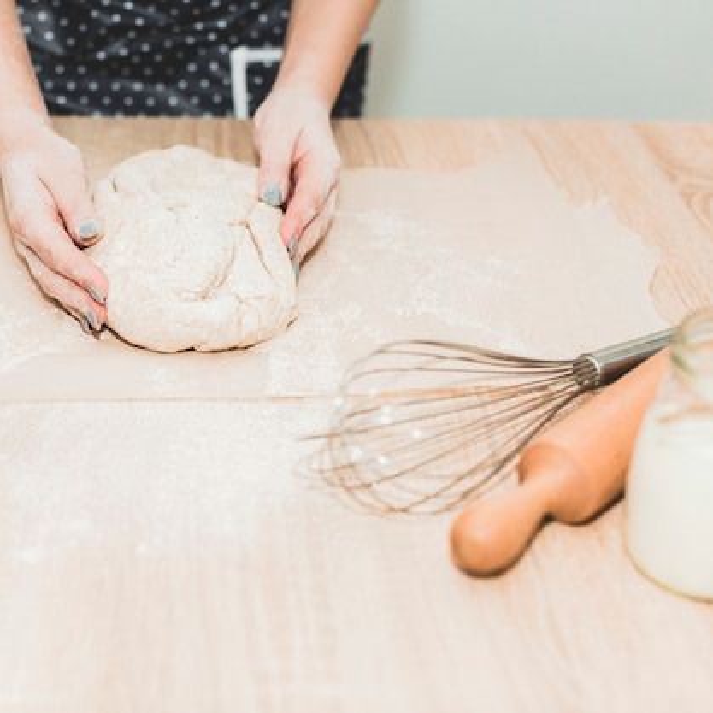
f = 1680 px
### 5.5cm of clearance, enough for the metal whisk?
No

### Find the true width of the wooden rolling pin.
5.1cm

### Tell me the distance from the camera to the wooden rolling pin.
87.5cm

